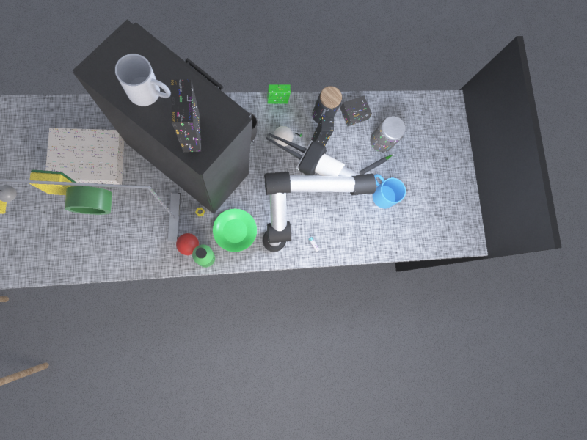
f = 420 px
So is point (361, 52) further from the camera than 5 feet, would you say? (yes/no)
Yes
Depth estimate for the ball at (283, 133), please.
4.5 feet
In the actual world, the sponge at (50, 177) is how far from the ball at (283, 133)?
2.3 feet
Camera-to-sponge at (50, 177) range?
3.1 feet
What's the depth to point (237, 227)?
4.4 feet
Can you tell how far point (83, 397) is from the camera?
6.6 feet
How far from the camera would you say point (276, 364) is?
7.0 feet
Point (260, 86) or point (86, 149): which one is nearer the camera?
Point (86, 149)
